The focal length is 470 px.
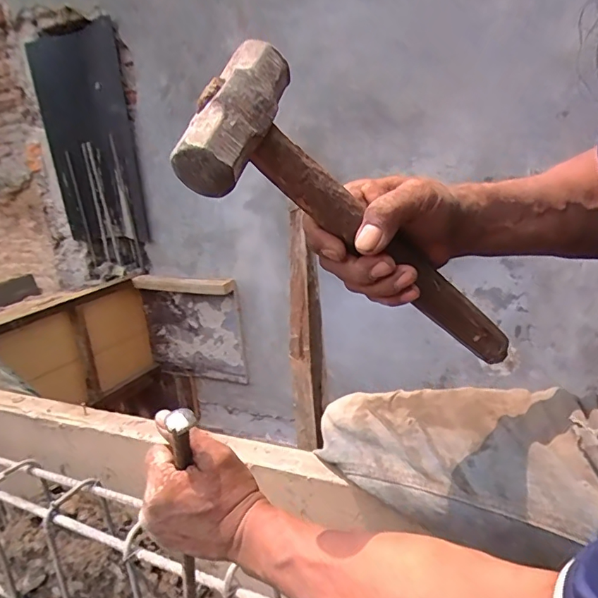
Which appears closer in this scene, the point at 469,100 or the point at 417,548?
the point at 417,548

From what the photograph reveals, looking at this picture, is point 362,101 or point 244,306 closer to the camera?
point 362,101

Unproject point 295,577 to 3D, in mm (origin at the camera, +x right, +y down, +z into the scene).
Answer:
(-2, 188, 318)

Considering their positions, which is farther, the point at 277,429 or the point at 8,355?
the point at 277,429

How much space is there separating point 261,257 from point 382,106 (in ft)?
1.973

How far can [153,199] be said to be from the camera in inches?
63.09

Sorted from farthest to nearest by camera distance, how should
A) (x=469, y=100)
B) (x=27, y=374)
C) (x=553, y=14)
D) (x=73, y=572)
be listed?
(x=27, y=374), (x=469, y=100), (x=553, y=14), (x=73, y=572)

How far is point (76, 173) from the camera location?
1747 millimetres

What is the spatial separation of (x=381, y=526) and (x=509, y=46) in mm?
1062

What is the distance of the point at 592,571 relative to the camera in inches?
6.93

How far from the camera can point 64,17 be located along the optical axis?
4.614ft

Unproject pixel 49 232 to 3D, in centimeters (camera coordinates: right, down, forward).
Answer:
(-102.4, -27.3, 193.5)

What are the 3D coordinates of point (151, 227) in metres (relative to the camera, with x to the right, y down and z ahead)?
(-0.522, -0.254, 1.678)

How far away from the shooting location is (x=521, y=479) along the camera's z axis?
39.9 centimetres

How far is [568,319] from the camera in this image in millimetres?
1202

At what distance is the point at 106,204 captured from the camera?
1.778 metres

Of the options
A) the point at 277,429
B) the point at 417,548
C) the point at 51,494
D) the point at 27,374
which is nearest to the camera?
the point at 417,548

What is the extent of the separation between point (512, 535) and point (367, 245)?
0.292 meters

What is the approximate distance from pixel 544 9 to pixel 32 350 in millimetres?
1587

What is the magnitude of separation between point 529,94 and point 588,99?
12.2 centimetres

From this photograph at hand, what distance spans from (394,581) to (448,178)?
110.7 centimetres

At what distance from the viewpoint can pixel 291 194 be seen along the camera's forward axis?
30.4 centimetres

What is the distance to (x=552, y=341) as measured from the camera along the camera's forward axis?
1243mm
